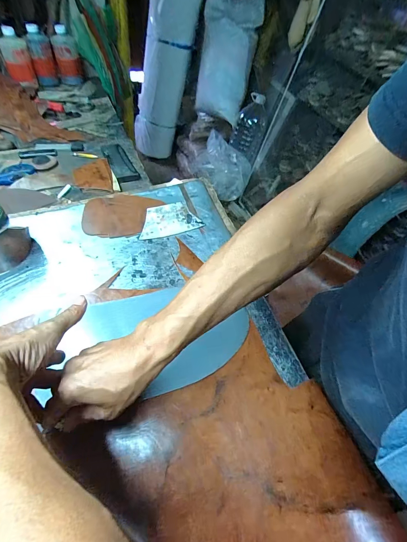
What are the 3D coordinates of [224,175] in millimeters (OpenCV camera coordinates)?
(127, -585, 1727)

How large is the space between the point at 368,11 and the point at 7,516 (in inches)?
67.66

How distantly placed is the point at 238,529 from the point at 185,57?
7.531 feet

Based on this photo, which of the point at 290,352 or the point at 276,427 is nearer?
the point at 276,427

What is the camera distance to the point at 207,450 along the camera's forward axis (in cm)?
33.3

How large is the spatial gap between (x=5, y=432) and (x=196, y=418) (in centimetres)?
25.0

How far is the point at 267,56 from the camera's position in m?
1.665

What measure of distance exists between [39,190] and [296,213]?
1.843 feet

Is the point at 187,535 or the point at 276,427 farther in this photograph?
the point at 276,427

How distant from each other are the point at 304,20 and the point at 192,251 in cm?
146.0

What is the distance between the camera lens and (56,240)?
0.500 metres

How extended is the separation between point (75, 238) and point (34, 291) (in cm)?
11.6

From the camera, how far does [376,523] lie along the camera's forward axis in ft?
0.981

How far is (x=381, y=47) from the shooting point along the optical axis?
1.273 metres

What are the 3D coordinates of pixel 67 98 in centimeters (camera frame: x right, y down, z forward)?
(-43.6, -55.1, 90.4)

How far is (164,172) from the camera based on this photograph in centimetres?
220.0

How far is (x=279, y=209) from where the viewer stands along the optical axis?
0.953 feet

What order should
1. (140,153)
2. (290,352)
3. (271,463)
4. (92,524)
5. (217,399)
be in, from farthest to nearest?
(140,153) → (290,352) → (217,399) → (271,463) → (92,524)

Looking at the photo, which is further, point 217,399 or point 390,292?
point 217,399

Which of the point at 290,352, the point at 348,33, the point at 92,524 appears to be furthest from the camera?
the point at 348,33

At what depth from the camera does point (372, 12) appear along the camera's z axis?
115.5 cm

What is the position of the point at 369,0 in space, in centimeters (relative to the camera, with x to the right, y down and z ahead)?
(65.8, -107.1, 111.9)

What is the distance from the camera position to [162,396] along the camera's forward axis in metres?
0.366
